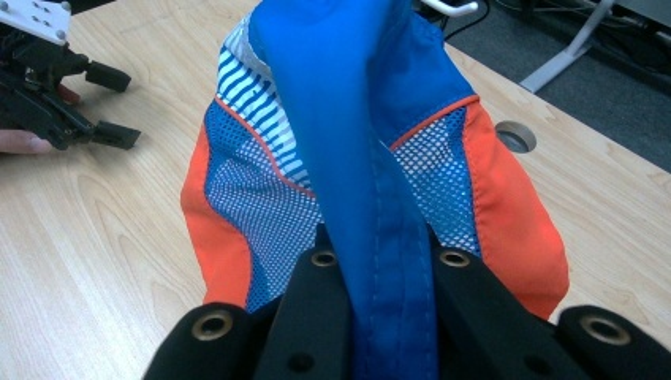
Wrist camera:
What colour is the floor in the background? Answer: The floor is dark grey.
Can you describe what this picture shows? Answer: A black gripper holds a blue and orange fabric item with mesh panels over a light wooden table, with another black gripper and part of a person's hand at the left.
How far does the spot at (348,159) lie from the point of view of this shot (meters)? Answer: The spot at (348,159) lies at roughly 0.080 m from the camera.
